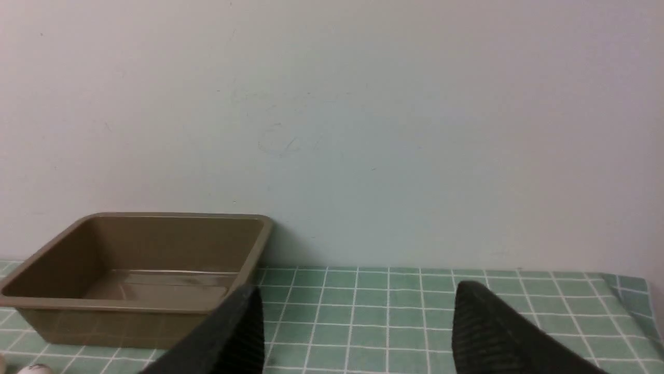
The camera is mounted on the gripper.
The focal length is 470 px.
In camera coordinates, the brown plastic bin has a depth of 72 cm.
